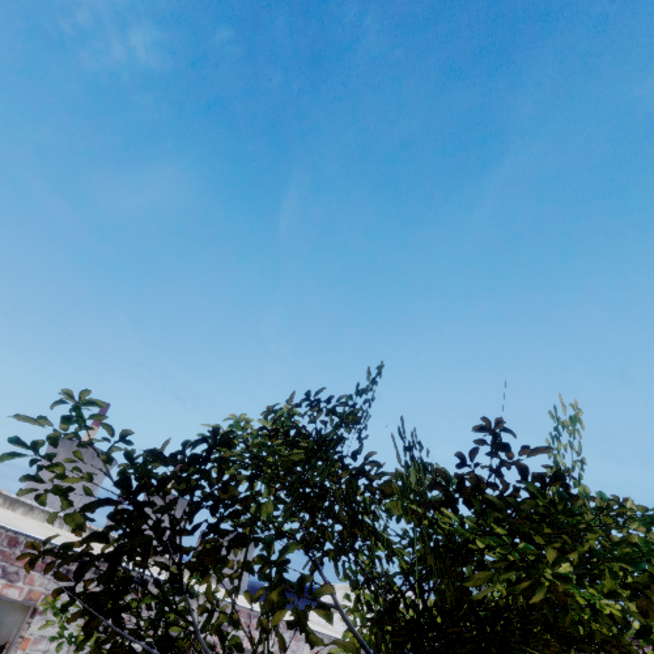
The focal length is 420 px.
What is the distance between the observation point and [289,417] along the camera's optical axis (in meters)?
5.43

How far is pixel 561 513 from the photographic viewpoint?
3136 millimetres

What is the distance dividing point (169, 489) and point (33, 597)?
462 centimetres

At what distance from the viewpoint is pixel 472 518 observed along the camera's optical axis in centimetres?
372

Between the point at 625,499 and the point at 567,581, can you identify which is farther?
the point at 625,499

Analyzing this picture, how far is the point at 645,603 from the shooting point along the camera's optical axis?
320 cm

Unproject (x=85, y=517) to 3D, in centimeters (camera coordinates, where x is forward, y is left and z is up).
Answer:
(290, 180, -144)

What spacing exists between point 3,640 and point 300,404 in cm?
1814

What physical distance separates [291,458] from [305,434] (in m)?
0.91

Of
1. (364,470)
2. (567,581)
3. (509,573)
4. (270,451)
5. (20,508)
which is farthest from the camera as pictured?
(20,508)

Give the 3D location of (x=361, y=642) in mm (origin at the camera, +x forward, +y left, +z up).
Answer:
(4180, -364, -3383)

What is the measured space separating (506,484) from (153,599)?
165 inches

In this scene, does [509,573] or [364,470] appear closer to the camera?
[509,573]

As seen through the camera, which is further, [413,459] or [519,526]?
[519,526]

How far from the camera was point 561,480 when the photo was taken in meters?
3.49

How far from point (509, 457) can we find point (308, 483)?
194 cm

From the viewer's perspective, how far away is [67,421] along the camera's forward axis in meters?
2.46

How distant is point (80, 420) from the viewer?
247cm

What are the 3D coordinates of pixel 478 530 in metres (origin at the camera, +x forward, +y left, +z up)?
(3.31, -1.21, -1.67)

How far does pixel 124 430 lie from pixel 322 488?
7.60 feet

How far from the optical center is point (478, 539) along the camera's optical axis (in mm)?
3734

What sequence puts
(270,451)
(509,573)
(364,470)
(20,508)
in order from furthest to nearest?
(20,508), (364,470), (270,451), (509,573)

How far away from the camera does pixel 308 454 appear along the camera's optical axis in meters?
4.99
